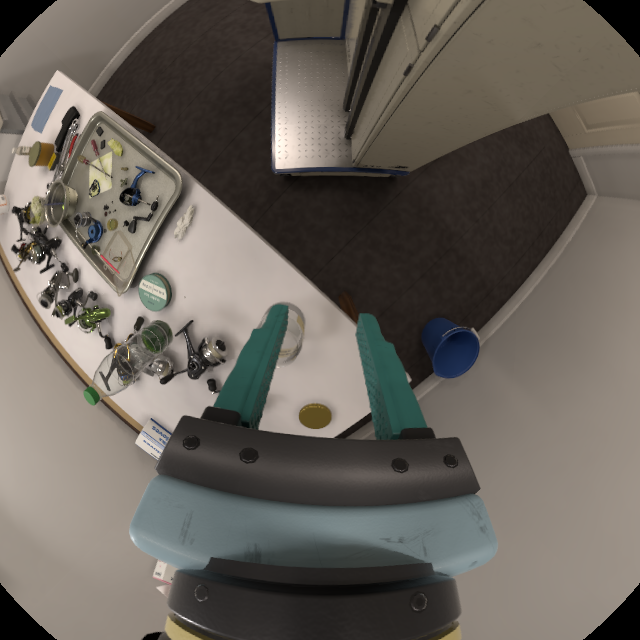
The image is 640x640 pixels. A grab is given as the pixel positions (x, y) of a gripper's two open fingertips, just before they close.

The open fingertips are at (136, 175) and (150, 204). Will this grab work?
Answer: Yes

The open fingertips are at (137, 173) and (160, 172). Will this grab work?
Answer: Yes

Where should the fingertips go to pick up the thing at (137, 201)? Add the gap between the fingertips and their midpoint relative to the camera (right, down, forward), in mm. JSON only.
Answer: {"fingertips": [[144, 205], [148, 165]], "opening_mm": 90, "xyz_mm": [-378, -292, 394]}

